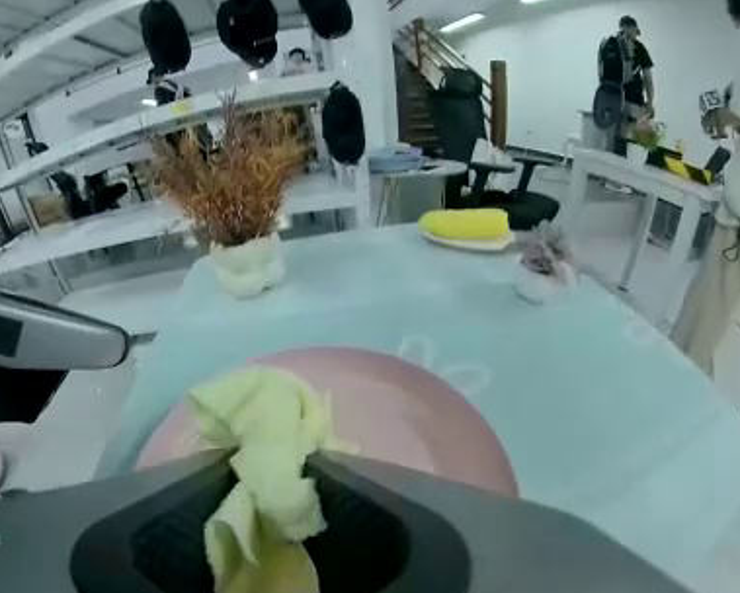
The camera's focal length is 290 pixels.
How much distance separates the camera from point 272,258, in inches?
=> 16.0 inches
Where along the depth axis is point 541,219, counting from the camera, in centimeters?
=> 146.8 centimeters
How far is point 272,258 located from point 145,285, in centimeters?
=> 152.4 centimeters
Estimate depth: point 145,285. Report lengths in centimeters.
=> 139.4 centimeters
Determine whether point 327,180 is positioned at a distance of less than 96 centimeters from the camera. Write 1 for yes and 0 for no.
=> 0
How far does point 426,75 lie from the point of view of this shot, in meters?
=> 4.560 meters
